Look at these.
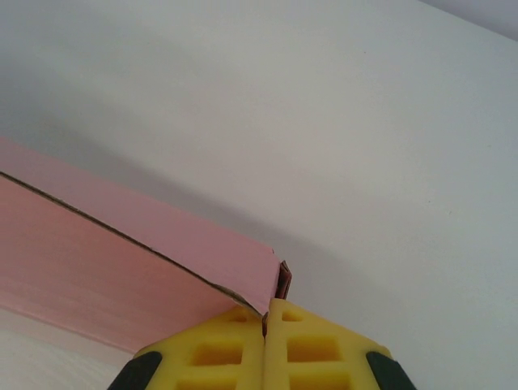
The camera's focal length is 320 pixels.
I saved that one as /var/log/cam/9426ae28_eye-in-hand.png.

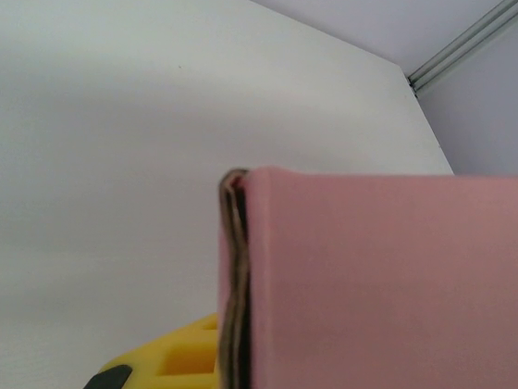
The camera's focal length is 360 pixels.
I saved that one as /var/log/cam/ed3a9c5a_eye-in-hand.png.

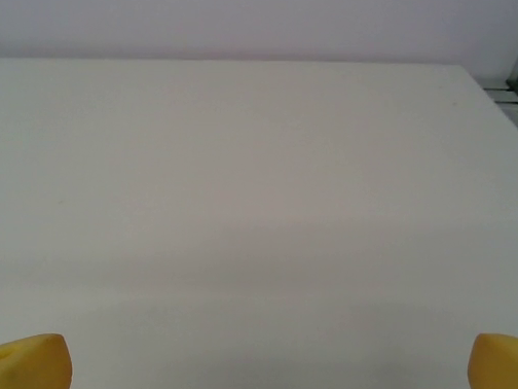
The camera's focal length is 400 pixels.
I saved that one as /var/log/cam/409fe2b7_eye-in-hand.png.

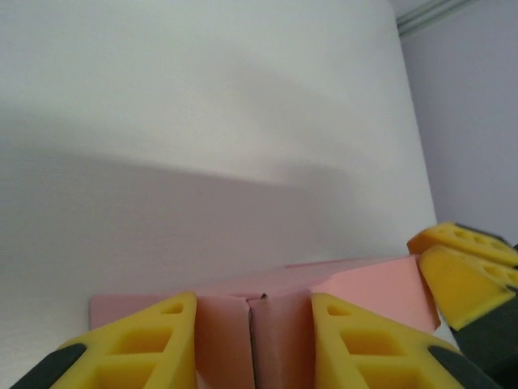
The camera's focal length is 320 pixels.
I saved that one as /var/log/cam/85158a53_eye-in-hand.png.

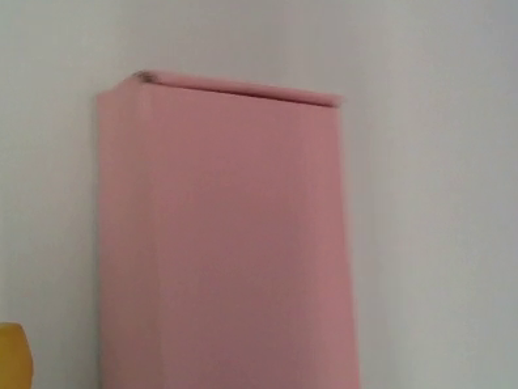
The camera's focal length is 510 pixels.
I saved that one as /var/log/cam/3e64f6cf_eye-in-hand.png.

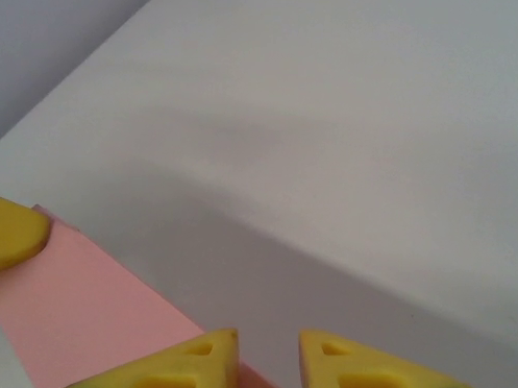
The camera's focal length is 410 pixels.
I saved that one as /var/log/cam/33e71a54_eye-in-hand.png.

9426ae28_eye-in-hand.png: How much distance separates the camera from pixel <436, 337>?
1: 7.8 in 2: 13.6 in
1
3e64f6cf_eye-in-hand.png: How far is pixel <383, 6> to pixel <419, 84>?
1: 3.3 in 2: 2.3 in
2
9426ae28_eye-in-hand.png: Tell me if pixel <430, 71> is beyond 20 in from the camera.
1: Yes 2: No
2
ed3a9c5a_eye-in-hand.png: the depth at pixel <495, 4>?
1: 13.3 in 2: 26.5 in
2
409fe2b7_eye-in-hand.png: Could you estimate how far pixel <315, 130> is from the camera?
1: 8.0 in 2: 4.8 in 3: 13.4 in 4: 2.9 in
3
